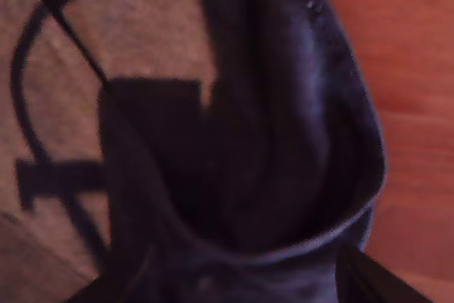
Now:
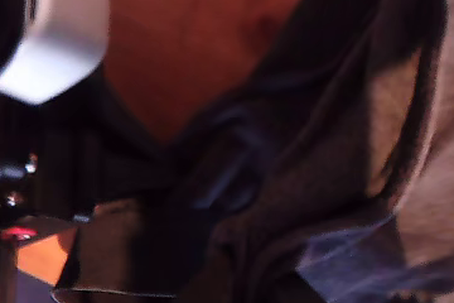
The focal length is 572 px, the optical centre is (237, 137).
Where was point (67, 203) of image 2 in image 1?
moved
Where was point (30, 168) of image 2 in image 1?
out of view
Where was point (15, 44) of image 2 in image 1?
out of view
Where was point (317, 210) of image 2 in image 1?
moved
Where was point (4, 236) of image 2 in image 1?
moved
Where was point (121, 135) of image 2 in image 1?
out of view
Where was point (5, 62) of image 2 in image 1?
out of view
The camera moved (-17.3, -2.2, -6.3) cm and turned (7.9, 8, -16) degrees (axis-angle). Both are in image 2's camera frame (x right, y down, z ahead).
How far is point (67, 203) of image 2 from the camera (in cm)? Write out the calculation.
Same point in image 1: it moved, so can't triangulate
Estimated depth ~ 17.5 cm
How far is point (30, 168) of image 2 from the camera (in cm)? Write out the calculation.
Same point in image 1: out of view, so can't triangulate
Estimated depth ~ 16.9 cm
